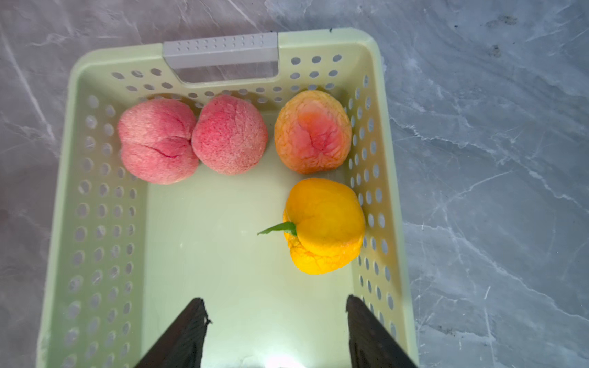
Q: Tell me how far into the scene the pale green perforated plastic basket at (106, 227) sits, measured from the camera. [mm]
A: 167 millimetres
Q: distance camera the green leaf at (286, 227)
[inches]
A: 6.4 inches
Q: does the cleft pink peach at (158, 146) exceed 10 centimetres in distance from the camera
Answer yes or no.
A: yes
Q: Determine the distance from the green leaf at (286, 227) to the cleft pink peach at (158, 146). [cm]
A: 11.1 centimetres
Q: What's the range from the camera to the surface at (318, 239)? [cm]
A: 15.9 centimetres
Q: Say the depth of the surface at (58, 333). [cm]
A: 13.4 centimetres
